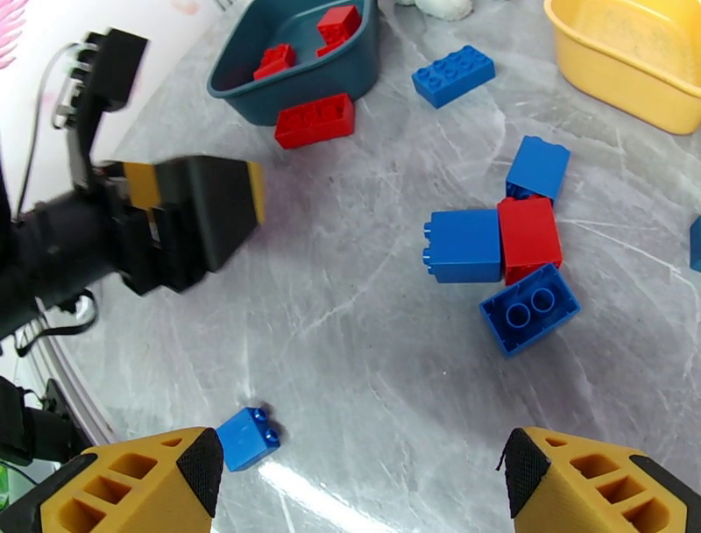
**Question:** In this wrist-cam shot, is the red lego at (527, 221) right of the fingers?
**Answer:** yes

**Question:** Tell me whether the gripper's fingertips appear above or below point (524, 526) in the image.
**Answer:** above

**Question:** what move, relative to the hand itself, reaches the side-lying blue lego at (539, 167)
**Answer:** right 0.103 m / up 0.050 m / forward 0.140 m

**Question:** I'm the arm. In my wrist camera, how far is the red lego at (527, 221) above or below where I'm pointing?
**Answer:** up 0.024 m

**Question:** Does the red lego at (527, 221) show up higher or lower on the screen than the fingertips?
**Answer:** higher

